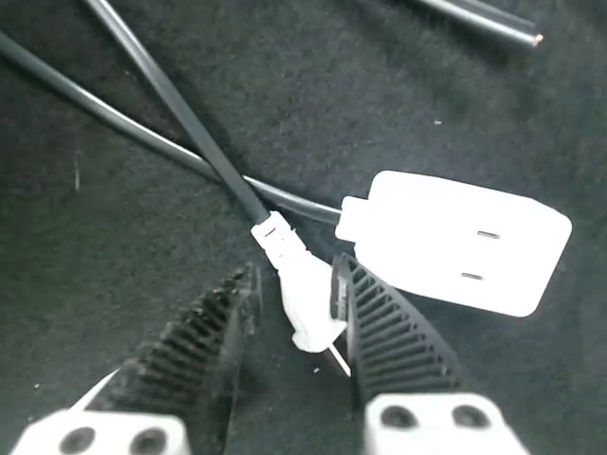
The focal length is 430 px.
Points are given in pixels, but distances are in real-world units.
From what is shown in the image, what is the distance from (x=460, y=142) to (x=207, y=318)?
3.21 inches

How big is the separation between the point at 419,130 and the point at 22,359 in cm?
13.6

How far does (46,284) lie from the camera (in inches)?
4.94

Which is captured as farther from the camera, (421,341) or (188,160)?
(188,160)

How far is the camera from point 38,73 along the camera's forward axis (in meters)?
0.11

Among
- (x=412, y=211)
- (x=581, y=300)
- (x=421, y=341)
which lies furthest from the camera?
(x=581, y=300)

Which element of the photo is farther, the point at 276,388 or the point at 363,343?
the point at 276,388

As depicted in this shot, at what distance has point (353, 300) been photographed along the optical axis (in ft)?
0.35

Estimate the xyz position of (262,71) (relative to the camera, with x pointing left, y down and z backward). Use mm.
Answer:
(9, -38, -111)

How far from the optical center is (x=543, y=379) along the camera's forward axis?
14.4 centimetres

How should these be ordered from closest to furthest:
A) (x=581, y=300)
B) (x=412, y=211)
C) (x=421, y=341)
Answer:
(x=421, y=341), (x=412, y=211), (x=581, y=300)

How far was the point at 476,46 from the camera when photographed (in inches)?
4.38

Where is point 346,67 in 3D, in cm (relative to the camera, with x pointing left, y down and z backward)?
(-1.3, -4.0, -11.1)

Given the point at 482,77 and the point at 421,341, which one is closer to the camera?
the point at 421,341

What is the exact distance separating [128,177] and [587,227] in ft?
0.43

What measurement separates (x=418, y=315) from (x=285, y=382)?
0.196ft

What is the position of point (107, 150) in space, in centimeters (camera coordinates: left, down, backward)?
(5.0, -1.9, -11.5)

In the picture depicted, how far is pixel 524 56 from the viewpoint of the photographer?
112 mm

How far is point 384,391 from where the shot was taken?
3.25 inches

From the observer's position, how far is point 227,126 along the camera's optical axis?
114mm

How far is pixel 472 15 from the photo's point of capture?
4.26 inches

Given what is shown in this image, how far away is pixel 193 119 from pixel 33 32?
0.04 metres
